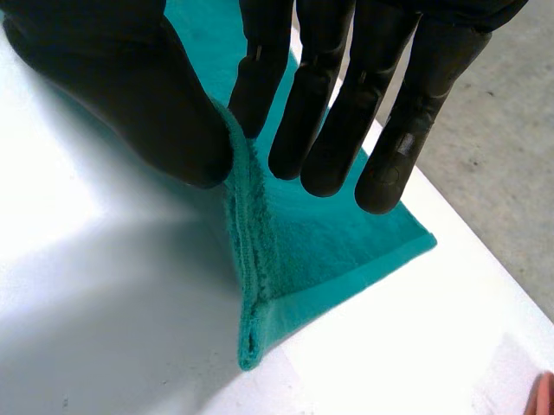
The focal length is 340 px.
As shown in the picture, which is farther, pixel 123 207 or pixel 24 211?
pixel 123 207

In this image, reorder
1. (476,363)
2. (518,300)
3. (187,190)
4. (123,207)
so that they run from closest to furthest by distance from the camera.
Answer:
(123,207), (187,190), (476,363), (518,300)

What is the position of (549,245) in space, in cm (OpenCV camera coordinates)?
(44.2, 6.7, 54.2)

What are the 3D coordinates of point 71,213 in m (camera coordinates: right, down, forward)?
(-0.098, 0.005, 0.165)

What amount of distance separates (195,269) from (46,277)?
69mm

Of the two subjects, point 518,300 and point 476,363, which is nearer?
point 476,363

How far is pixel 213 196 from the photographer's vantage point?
9.04 inches

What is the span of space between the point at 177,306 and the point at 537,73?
0.63m

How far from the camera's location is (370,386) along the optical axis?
0.21 m

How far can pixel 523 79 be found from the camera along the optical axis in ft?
1.76

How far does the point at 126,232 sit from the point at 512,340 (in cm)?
43.1

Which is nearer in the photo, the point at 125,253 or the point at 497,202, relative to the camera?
the point at 125,253

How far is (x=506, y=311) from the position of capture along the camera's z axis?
44.1 centimetres

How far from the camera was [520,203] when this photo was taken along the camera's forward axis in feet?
1.83

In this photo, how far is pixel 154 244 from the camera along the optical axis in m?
0.18

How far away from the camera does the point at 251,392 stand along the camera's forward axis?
163mm

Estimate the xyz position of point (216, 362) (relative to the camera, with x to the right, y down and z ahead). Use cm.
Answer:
(-2.7, 7.5, 16.2)

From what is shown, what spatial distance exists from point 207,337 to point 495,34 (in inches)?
25.66

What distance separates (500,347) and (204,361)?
0.34 m

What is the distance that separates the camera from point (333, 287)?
24.4cm

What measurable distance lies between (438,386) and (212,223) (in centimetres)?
20.7

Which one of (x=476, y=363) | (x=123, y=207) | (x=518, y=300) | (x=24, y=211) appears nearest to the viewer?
(x=24, y=211)

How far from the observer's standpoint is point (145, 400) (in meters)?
0.14
